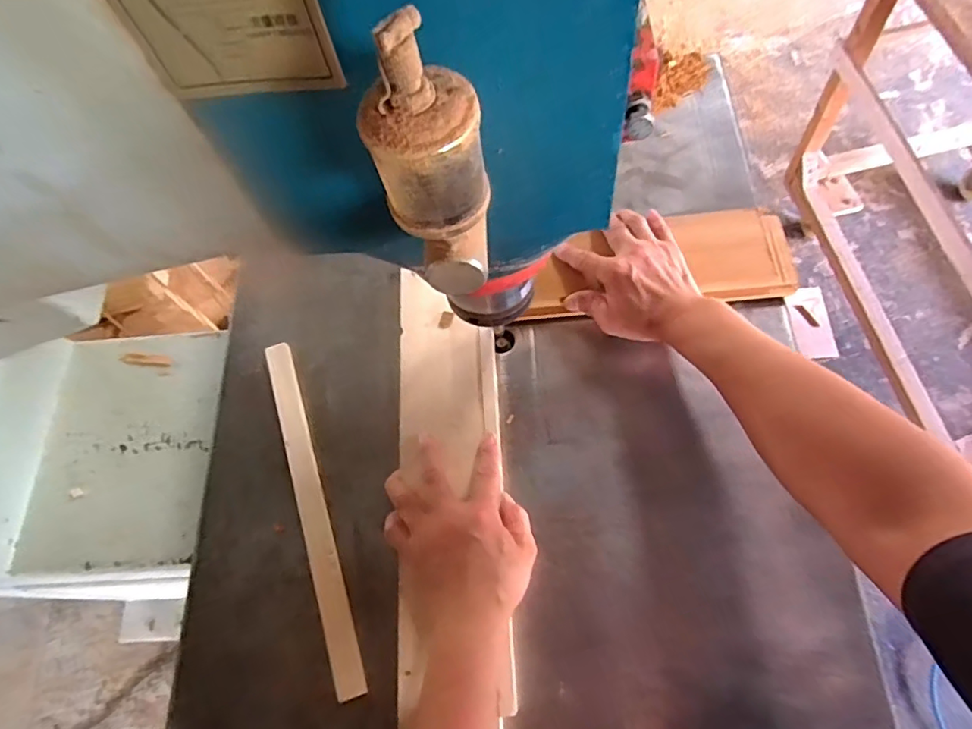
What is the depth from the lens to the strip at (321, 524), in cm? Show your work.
Edge pixels: (280, 344), (353, 699)
Actual size across the view ≈ 34.2 cm
Apparent size = √((353 - 280)² + (699 - 344)²) = 362 px
Focal length ≈ 550 px
Depth = focal length × actual size / apparent size = 550 × 34.2 / 362 = 52.0 cm
